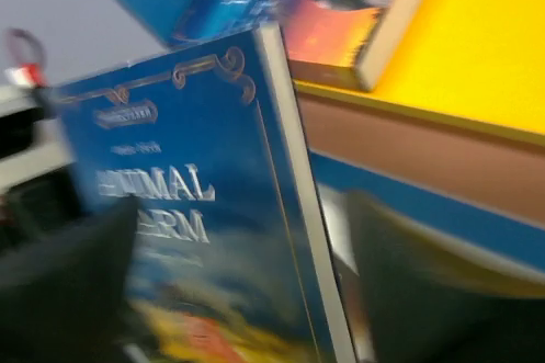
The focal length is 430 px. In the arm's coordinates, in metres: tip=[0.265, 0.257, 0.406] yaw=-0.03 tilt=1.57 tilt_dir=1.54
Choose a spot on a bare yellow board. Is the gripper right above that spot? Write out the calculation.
Bare yellow board: pixel (499, 53)
Where the gripper would land: (248, 207)
Error right in the image: about 0.112 m
Error up in the image: about 0.117 m
Image right, in the arm's axes = (cos(yaw), sin(yaw)) = (cos(-0.03), sin(-0.03)) = (1.000, -0.030)
Image up, in the arm's axes = (-sin(yaw), cos(yaw)) = (0.030, 1.000)
Move = error right * image right + error up * image up = 0.112 * (1.000, -0.030) + 0.117 * (0.030, 1.000) = (0.116, 0.114) m
Goal = tip + move = (0.265, 0.257) + (0.116, 0.114) = (0.381, 0.371) m
Length of the move = sqrt(0.116^2 + 0.114^2) = 0.163 m
Lined up (within 0.02 m)? 0.163 >= 0.02, so no
